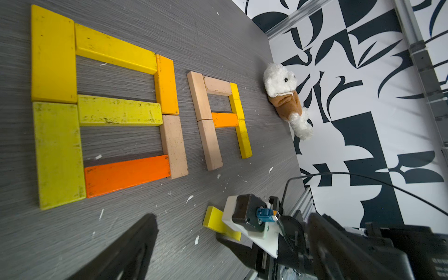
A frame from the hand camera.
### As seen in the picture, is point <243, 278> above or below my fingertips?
Below.

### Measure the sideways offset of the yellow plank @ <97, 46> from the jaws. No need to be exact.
Left: 16 centimeters.

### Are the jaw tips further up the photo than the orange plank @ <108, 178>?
No.

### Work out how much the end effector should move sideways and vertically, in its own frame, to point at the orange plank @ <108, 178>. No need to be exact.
Left: 13 centimeters / down: 3 centimeters.

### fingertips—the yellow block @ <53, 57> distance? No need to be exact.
About 22 centimeters.

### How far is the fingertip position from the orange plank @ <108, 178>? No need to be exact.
About 15 centimeters.

